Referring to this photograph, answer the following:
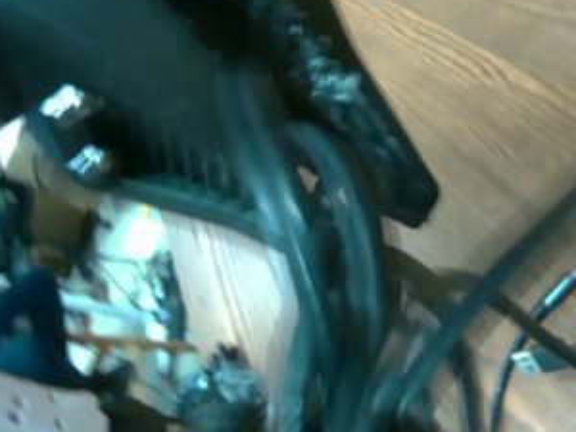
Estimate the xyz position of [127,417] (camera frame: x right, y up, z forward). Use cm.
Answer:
(-11.0, -13.9, 44.6)

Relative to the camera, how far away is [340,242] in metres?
0.10

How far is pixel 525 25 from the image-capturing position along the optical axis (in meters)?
0.45

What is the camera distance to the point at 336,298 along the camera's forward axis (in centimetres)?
10.1

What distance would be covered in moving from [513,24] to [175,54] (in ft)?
1.38

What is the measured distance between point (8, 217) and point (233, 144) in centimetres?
377.6

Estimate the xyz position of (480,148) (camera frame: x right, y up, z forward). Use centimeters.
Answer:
(14.2, 4.9, 44.6)

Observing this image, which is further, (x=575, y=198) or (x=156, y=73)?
(x=575, y=198)

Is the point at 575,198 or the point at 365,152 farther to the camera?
the point at 575,198

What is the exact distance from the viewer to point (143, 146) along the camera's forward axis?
5.30 inches

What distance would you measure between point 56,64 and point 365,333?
6.7 cm

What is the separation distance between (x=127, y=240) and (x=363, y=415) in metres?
3.56

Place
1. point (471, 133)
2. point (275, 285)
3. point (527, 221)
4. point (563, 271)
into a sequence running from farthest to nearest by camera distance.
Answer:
point (275, 285), point (471, 133), point (527, 221), point (563, 271)

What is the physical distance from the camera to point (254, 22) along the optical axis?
4.73 inches

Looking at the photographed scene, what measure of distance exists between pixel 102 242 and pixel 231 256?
128.73 inches

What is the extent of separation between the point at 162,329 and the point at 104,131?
110.30 inches

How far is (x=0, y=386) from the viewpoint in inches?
15.34

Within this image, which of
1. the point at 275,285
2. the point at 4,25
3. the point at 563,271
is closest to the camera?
the point at 4,25

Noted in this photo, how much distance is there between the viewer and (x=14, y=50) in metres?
0.11

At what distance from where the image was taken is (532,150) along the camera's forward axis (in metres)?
0.41

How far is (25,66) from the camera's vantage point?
4.28 inches

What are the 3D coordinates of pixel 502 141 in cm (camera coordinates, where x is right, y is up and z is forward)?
(15.2, 5.3, 43.1)

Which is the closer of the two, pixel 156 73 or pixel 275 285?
pixel 156 73
